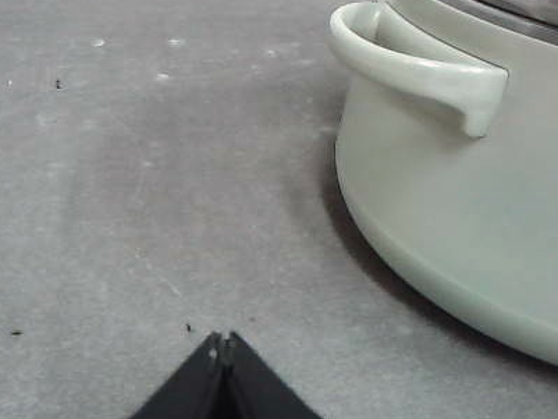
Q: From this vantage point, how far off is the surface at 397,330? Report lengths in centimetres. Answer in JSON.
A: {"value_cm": 28.1}
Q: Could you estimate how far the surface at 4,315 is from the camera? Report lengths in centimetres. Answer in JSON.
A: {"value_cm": 26.1}
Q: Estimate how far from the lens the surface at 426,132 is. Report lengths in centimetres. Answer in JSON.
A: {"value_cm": 23.9}
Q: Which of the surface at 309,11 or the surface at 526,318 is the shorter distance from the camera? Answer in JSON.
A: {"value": "surface at 526,318"}
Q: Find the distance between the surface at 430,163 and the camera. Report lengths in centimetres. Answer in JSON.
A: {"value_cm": 24.4}
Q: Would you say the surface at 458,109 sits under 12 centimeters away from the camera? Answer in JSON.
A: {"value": false}
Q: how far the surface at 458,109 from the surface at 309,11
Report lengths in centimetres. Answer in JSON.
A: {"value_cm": 43.4}
